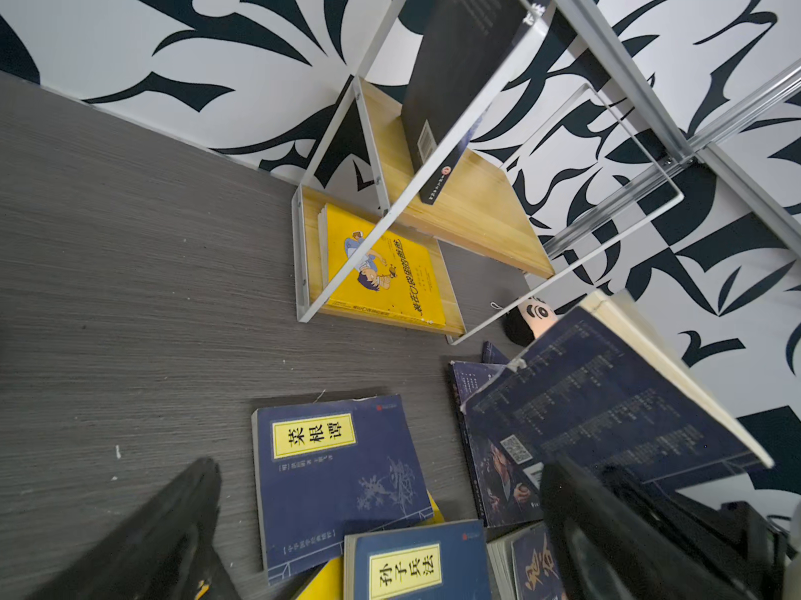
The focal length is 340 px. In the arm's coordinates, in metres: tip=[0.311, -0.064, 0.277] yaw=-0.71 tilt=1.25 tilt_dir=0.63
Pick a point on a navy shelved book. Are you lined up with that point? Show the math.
Navy shelved book: at (341, 482)
Spot straight below the gripper: (187, 559)
Offset right in the picture ≈ 0.122 m
Offset up in the picture ≈ 0.060 m
Picture right, in the arm's axes = (cos(yaw), sin(yaw)) = (cos(-0.71), sin(-0.71)) = (0.758, -0.652)
Picture up, in the arm's axes = (-sin(yaw), cos(yaw)) = (0.652, 0.758)
Move = offset right * picture right + offset up * picture up = 0.122 * (0.758, -0.652) + 0.060 * (0.652, 0.758) = (0.132, -0.034) m
Target = tip + move = (0.311, -0.064) + (0.132, -0.034) = (0.443, -0.098) m
Distance to move = sqrt(0.132^2 + (-0.034)^2) = 0.136 m
Lined up (within 0.02 m)? 0.136 >= 0.02, so no
